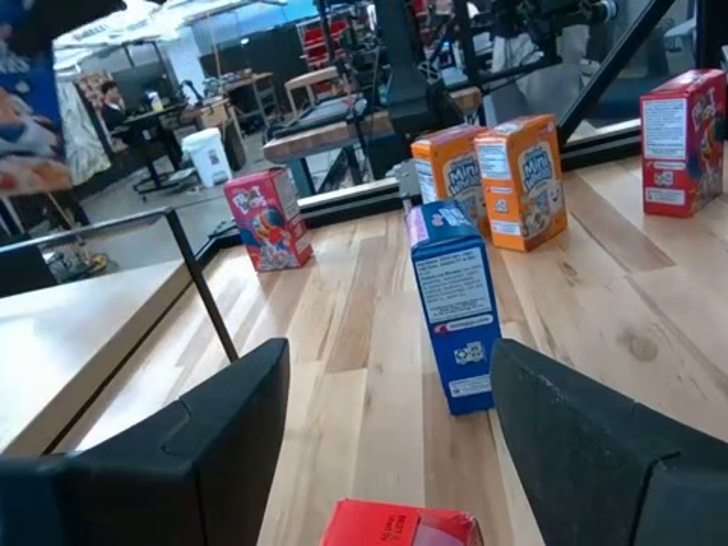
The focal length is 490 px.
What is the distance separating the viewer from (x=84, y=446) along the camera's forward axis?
40.8 cm

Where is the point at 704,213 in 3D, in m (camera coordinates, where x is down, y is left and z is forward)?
(-0.059, -0.333, 0.485)

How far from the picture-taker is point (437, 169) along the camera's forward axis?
0.52 m

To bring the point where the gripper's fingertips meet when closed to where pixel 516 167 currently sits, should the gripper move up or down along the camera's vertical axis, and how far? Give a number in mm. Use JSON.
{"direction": "up", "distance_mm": 121}

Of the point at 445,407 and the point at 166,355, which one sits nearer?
the point at 445,407

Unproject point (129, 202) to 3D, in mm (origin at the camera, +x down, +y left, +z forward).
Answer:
(-643, 2137, 4415)

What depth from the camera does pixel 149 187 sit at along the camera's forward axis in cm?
452.3

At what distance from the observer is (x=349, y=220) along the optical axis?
0.75 metres

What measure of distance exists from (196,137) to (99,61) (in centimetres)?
95.6

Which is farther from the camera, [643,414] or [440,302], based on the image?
[440,302]

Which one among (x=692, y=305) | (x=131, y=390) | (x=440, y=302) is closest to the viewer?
(x=440, y=302)

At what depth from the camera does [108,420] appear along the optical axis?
17.01 inches

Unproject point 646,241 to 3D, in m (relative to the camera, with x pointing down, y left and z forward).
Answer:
(-0.029, -0.266, 0.467)

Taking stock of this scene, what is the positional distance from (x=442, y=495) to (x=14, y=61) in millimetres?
382

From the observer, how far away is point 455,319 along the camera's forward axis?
0.29 metres

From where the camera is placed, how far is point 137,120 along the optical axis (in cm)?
423.0

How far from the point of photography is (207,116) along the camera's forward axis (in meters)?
4.47

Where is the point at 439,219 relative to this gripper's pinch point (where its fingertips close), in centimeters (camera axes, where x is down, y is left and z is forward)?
(-5.3, -3.8, 19.3)

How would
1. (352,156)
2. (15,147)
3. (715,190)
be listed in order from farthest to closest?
(352,156), (715,190), (15,147)

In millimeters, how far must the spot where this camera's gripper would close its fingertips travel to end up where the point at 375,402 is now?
263

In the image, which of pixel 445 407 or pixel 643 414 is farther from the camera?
pixel 445 407

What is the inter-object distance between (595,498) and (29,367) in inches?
9.24

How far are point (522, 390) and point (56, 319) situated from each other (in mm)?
259

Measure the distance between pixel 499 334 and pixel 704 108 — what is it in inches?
13.47

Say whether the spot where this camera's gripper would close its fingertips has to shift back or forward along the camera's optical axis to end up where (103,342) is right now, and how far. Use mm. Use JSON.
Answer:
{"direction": "forward", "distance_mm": 111}

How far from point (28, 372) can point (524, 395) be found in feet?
0.71

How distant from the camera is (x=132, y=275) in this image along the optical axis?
297 mm
